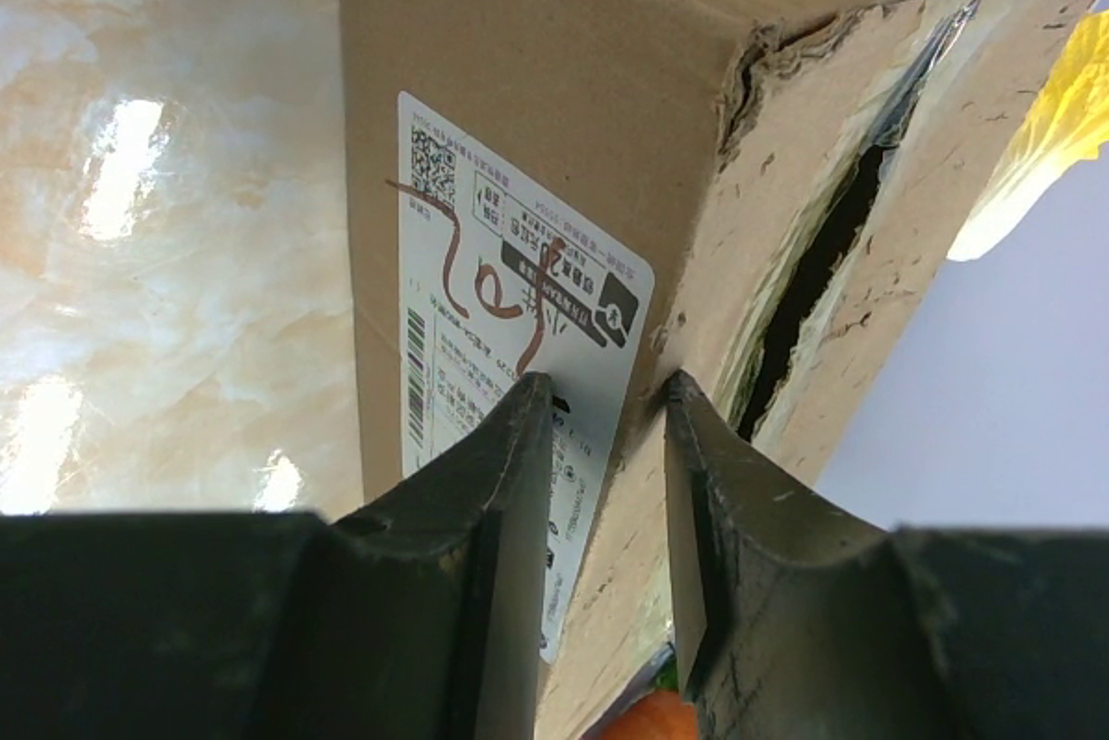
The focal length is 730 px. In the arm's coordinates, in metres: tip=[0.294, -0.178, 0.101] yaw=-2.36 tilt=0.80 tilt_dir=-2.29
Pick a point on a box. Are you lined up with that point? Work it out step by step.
Box: at (633, 67)
Spot straight below the gripper: (607, 389)
Gap right in the picture ≈ 0.007 m
Gap up in the picture ≈ 0.069 m
Picture right, in the arm's axes = (cos(yaw), sin(yaw)) = (cos(-2.36), sin(-2.36)) = (-0.710, -0.704)
Picture up, in the arm's axes = (-sin(yaw), cos(yaw)) = (0.704, -0.710)
Move = gap right × picture right + gap up × picture up = 0.007 × (-0.710, -0.704) + 0.069 × (0.704, -0.710) = (0.044, -0.054) m
Target = tip + move = (0.294, -0.178) + (0.044, -0.054) = (0.338, -0.232) m
Length of the move = √(0.044² + (-0.054)²) = 0.070 m
Lined up (within 0.02 m)? 0.070 ≥ 0.02, so no
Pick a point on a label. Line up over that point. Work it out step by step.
Label: at (488, 318)
Spot straight below the gripper: (607, 389)
Gap right in the picture ≈ -0.008 m
Gap up in the picture ≈ 0.006 m
Picture right, in the arm's axes = (cos(yaw), sin(yaw)) = (cos(-2.36), sin(-2.36)) = (-0.710, -0.704)
Picture up, in the arm's axes = (-sin(yaw), cos(yaw)) = (0.704, -0.710)
Move = gap right × picture right + gap up × picture up = -0.008 × (-0.710, -0.704) + 0.006 × (0.704, -0.710) = (0.010, 0.001) m
Target = tip + move = (0.294, -0.178) + (0.010, 0.001) = (0.304, -0.177) m
Length of the move = √(0.010² + 0.001²) = 0.010 m
Lined up already (within 0.02 m)? 0.010 < 0.02, so yes
